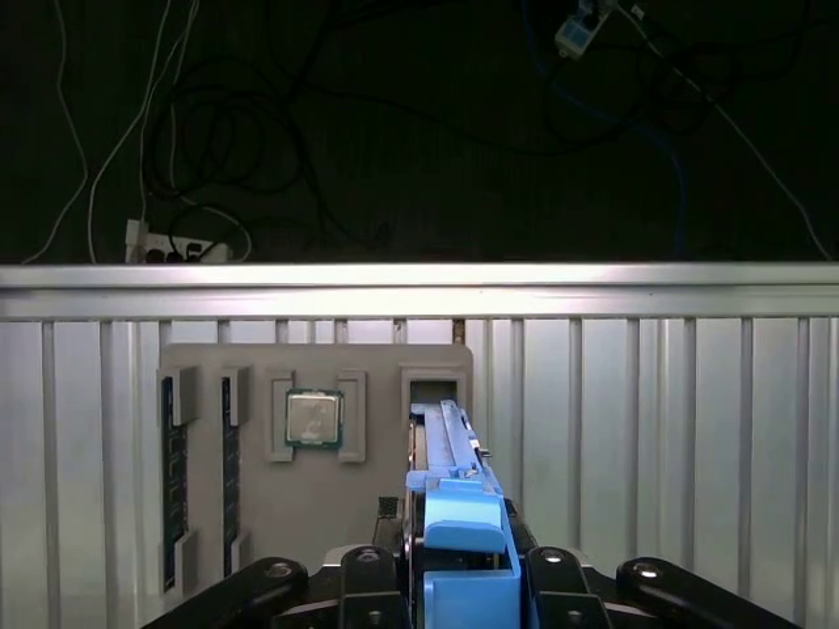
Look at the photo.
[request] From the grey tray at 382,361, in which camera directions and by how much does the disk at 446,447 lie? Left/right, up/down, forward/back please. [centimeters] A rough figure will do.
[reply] 3 right, then 2 down, then 16 back
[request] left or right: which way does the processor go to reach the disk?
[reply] right
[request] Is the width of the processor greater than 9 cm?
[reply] nope
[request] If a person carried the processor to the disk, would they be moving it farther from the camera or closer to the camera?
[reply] closer
